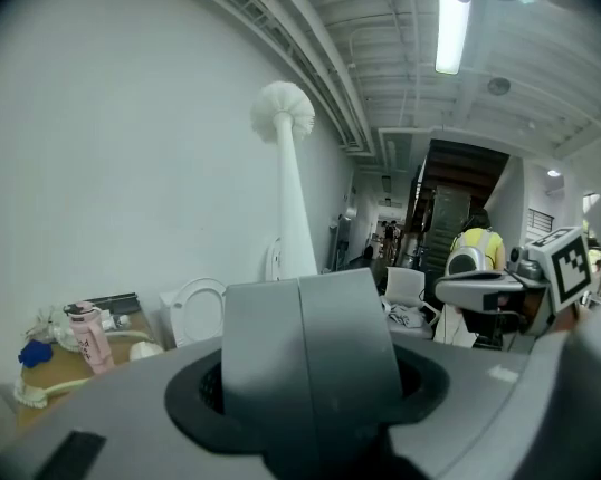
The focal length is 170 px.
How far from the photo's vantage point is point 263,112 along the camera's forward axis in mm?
152

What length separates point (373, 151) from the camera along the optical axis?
2.513 m

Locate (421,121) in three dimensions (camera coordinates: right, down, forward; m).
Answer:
(1.549, -1.558, 1.651)

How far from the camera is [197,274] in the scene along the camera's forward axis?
3.233 ft

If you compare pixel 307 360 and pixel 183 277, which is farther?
pixel 183 277

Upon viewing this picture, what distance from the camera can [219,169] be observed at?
991mm

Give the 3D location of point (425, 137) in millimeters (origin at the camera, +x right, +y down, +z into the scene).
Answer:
(1784, -1501, 1910)

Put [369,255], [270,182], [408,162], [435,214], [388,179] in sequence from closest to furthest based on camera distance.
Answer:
[270,182]
[435,214]
[408,162]
[388,179]
[369,255]

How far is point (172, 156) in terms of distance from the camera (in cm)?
73.0

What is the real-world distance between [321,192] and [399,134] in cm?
147.0

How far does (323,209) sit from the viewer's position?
241.3cm

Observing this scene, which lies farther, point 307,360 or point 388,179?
point 388,179

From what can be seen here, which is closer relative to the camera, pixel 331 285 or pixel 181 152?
pixel 331 285

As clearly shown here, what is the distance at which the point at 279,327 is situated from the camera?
0.234 feet

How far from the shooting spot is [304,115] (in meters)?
0.164

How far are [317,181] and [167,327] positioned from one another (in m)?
2.086

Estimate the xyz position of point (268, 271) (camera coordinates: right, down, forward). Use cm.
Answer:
(-26.9, 26.8, 139.2)

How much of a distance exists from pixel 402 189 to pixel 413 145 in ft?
7.472

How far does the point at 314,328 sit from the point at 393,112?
2.763 m

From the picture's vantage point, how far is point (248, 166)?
118.0 centimetres

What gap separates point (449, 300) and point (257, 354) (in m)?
0.220

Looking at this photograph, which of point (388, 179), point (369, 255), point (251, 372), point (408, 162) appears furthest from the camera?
point (369, 255)

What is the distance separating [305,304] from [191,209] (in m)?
1.061
